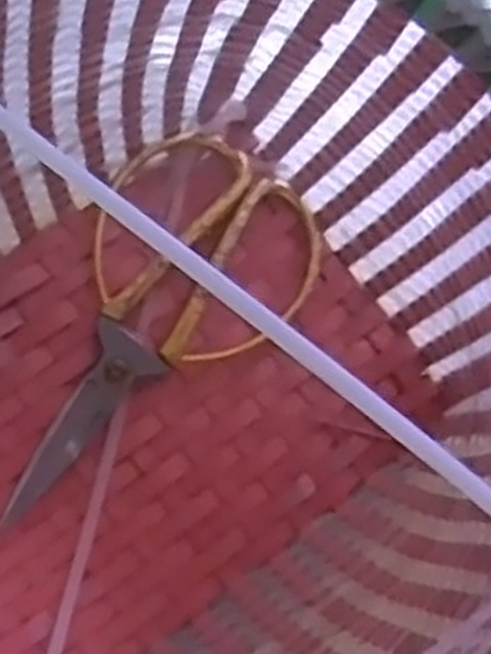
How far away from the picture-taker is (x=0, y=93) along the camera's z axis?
1.026 ft

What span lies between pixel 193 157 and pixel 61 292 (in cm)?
8.6

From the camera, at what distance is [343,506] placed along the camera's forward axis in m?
0.396

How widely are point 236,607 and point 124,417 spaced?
89mm

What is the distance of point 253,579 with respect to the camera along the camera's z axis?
37.9cm

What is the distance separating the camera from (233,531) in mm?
383

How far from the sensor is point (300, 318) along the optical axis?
1.352 ft

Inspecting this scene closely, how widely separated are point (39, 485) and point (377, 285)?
170 mm

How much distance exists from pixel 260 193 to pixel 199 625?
183mm

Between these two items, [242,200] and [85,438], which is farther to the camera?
[242,200]

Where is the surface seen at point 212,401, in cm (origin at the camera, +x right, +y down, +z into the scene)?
(-1.4, 3.2, 39.4)

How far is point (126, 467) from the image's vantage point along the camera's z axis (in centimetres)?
37.6

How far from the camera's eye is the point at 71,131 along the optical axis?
37.1cm

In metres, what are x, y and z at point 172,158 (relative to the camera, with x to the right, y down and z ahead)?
(-0.033, -0.073, 0.416)

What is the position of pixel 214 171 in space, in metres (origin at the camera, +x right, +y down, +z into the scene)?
(-0.014, -0.068, 0.418)

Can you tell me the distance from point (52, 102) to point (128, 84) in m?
0.033

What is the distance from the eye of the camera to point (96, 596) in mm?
364

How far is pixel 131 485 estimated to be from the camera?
37.6 cm

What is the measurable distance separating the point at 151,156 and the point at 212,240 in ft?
0.152

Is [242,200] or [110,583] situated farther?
[242,200]
